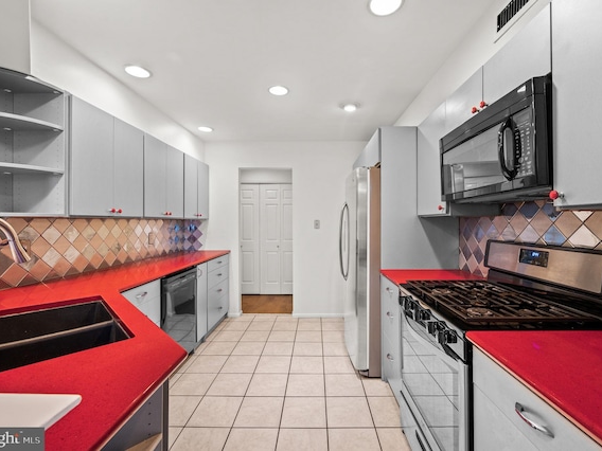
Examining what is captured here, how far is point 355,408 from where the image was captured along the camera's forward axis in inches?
81.5

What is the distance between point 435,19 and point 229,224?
3.38 metres

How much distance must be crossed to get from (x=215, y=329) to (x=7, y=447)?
339cm

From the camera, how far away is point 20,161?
1.82 m

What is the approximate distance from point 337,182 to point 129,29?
2.87m

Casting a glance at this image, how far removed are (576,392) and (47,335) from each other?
1.95 meters

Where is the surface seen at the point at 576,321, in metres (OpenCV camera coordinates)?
(1.06, 0.37, 1.06)

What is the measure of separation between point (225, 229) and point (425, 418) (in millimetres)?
3461

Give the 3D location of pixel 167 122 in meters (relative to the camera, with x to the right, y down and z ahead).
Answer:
(-1.53, -1.19, 3.36)

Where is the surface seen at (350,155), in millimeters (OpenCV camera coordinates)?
(725, -1026, 4141)

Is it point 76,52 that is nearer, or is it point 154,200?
point 76,52

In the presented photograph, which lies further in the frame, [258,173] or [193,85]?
[258,173]

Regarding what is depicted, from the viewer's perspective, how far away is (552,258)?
135 centimetres

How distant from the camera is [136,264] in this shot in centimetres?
287

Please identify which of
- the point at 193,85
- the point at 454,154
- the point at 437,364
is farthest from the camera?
the point at 193,85

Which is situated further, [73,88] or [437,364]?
[73,88]

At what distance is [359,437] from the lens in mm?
1779

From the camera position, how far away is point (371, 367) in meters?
2.48

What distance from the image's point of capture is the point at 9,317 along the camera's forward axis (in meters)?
1.36

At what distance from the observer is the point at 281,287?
5418mm

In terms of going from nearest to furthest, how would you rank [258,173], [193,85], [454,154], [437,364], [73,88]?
[437,364], [454,154], [73,88], [193,85], [258,173]

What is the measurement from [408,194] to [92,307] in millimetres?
2287

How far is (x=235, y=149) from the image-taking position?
4235 mm
